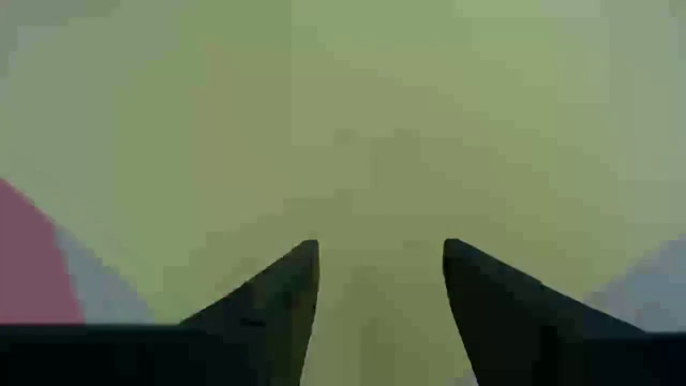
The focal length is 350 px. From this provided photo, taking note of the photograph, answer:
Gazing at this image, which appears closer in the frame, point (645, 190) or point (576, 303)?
point (576, 303)

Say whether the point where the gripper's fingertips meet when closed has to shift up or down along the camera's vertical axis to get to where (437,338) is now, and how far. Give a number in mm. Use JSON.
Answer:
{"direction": "down", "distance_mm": 40}

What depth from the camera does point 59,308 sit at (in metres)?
0.152

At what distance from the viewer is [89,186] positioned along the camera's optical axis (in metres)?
0.163

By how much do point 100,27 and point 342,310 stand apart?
0.632ft

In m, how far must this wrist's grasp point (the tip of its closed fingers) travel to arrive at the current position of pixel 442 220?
0.054

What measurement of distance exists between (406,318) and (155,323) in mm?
109

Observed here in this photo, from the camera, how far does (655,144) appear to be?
15.5cm

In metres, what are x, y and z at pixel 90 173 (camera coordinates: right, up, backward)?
(-0.121, 0.010, -0.164)

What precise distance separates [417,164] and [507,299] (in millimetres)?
96

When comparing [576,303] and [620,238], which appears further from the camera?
[620,238]

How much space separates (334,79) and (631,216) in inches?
5.75

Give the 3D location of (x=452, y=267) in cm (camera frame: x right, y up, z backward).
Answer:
(3.0, -2.0, -9.5)

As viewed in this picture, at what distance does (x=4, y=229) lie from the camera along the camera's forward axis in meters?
0.160

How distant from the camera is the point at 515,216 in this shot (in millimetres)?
151

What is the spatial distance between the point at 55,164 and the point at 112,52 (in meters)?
0.064

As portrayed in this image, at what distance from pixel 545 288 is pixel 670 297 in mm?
113

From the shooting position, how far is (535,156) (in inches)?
6.16

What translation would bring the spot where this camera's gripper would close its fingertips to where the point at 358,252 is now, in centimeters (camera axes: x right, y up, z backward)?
(-0.5, -0.6, -4.1)

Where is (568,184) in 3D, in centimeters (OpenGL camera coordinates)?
(9.9, 0.4, -15.3)

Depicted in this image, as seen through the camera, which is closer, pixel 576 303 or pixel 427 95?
pixel 576 303

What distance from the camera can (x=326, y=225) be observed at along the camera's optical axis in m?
0.154

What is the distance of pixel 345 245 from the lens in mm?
151

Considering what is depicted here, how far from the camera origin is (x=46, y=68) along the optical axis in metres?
0.180

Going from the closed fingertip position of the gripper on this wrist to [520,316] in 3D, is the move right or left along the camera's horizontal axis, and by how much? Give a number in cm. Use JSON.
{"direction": "right", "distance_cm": 2.3}
